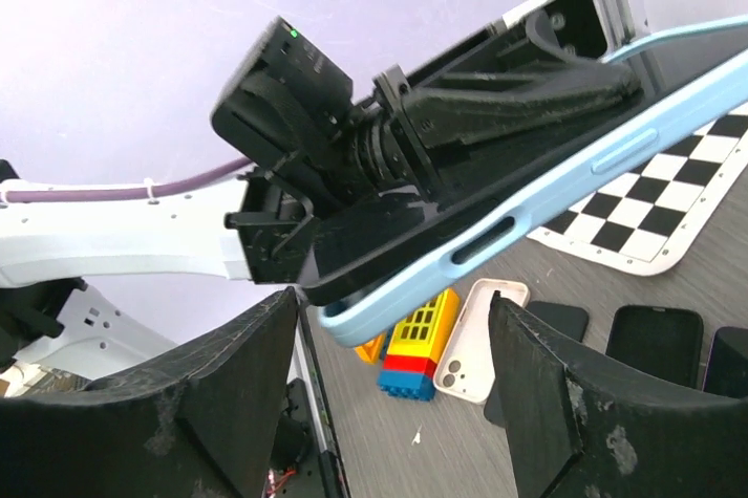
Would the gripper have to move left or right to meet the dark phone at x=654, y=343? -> Right.
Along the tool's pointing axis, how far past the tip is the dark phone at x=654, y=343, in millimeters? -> 122 mm.
